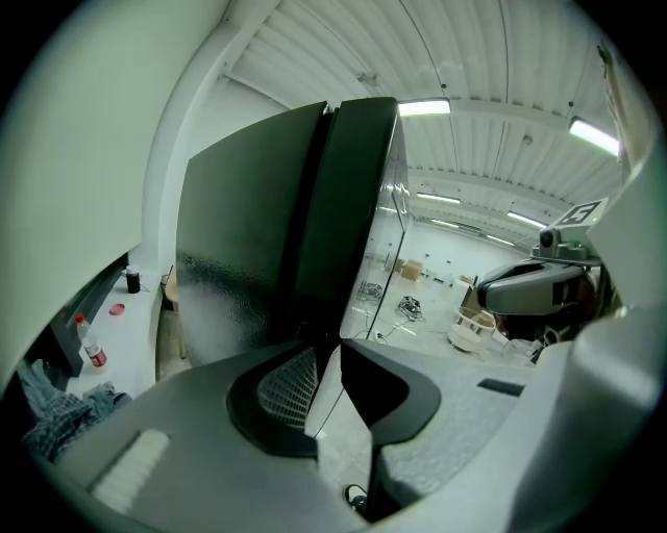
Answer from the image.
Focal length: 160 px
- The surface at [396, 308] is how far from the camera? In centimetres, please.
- 246.6 centimetres
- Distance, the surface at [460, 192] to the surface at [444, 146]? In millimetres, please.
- 1821 millimetres
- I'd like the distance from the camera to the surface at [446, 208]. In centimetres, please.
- 466.5 centimetres
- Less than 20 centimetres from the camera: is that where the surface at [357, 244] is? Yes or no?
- Yes
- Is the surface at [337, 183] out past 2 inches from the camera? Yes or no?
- Yes
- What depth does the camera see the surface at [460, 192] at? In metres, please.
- 3.151 metres
